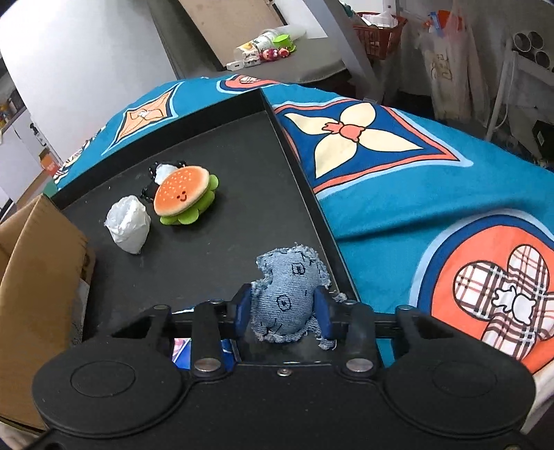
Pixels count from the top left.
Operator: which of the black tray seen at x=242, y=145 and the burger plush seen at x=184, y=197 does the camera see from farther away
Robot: the black tray
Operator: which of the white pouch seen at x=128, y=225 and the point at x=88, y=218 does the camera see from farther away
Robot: the point at x=88, y=218
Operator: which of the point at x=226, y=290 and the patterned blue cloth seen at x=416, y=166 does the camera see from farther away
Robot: the patterned blue cloth seen at x=416, y=166
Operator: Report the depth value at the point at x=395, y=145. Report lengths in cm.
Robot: 22.6 centimeters
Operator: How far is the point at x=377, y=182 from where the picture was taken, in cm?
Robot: 20.4 centimeters
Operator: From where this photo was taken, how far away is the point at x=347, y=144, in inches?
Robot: 9.4 inches
